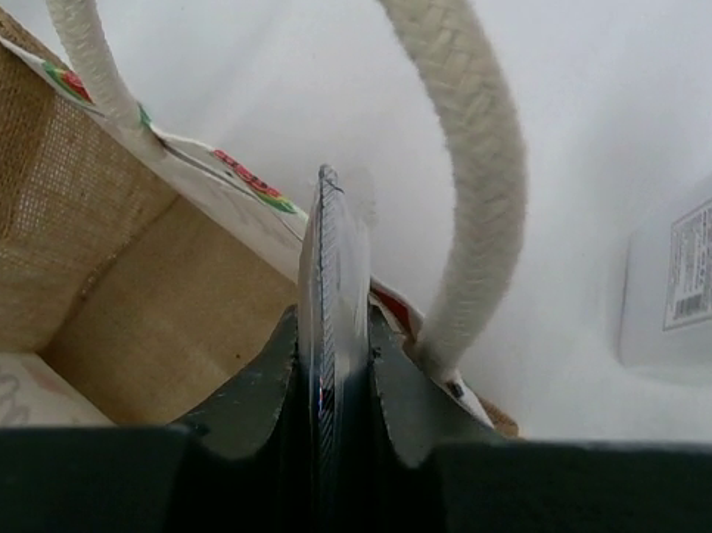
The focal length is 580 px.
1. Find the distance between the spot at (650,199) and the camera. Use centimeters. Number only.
29.6
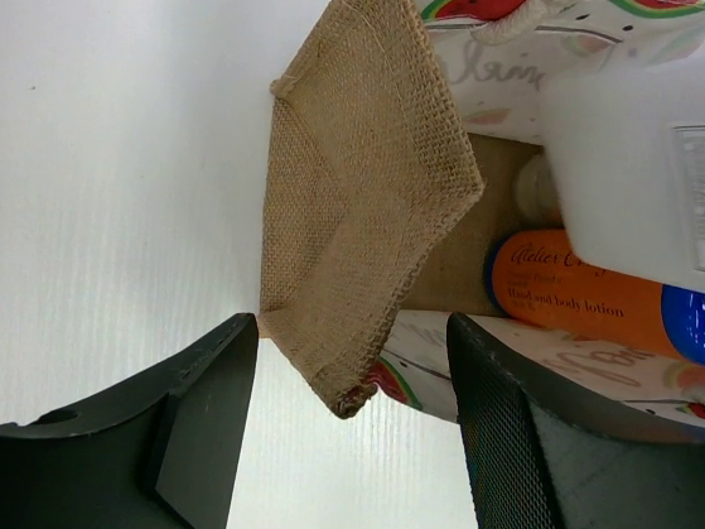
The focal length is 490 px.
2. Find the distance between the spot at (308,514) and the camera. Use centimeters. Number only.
27.6
